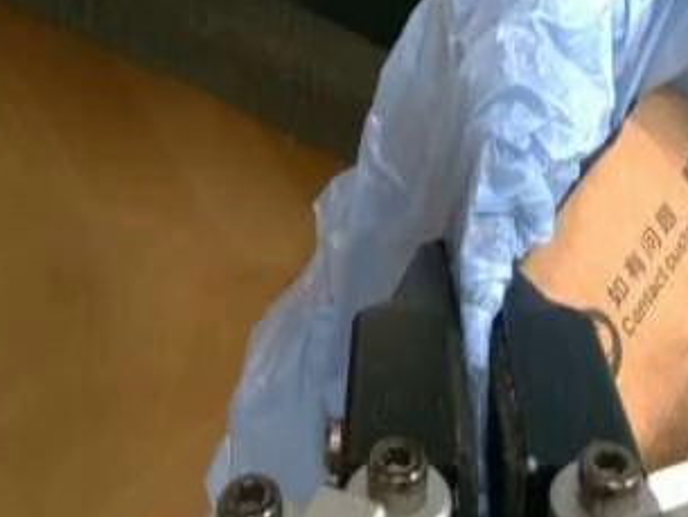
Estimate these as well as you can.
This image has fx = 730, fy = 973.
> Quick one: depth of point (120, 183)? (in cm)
about 102.3 cm
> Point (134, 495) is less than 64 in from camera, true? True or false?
true
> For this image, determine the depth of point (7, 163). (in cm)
about 96.5 cm
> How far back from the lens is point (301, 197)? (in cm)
about 114.2 cm
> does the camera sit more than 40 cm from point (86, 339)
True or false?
true
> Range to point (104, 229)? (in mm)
about 989 mm
